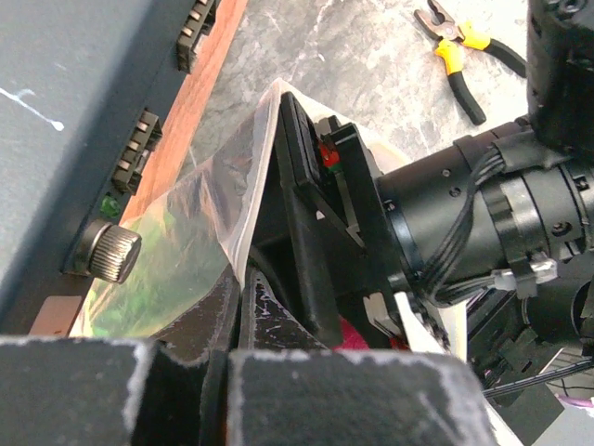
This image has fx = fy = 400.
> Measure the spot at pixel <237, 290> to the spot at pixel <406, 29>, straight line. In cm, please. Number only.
41.5
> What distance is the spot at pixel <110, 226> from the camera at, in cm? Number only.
7.5
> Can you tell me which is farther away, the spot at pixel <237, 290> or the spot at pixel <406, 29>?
spot at pixel <406, 29>
